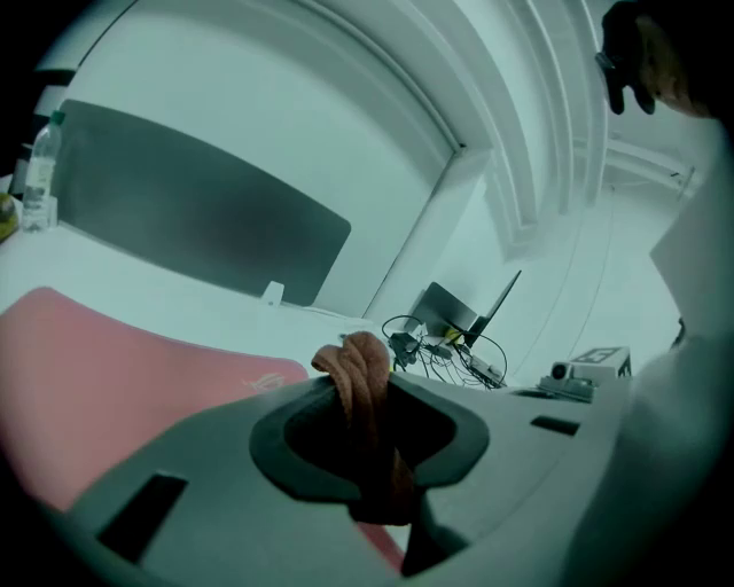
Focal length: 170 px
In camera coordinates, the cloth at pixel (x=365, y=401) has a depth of 8.6 centimeters.
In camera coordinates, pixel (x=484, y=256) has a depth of 100.1 centimeters.
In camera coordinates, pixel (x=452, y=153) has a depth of 75.5 centimeters.
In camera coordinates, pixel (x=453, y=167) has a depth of 77.2 centimeters.
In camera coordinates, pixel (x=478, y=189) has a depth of 67.8 centimeters.
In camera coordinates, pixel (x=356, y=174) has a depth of 58.8 centimeters.
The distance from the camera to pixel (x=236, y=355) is 20.1 centimeters.
